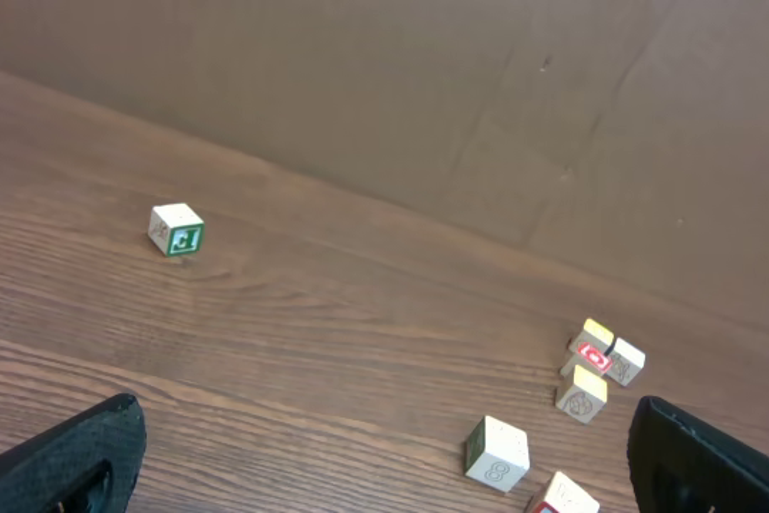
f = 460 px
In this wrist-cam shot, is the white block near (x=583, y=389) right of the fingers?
yes
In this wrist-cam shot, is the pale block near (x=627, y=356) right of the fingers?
yes
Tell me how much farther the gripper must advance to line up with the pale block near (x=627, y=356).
about 29.5 centimeters
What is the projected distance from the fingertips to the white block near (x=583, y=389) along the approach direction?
about 22.3 centimeters
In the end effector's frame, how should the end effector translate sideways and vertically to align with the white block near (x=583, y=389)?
right by 16.7 centimeters, down by 19.3 centimeters
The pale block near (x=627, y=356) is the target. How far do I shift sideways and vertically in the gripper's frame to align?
right by 24.4 centimeters, down by 21.6 centimeters
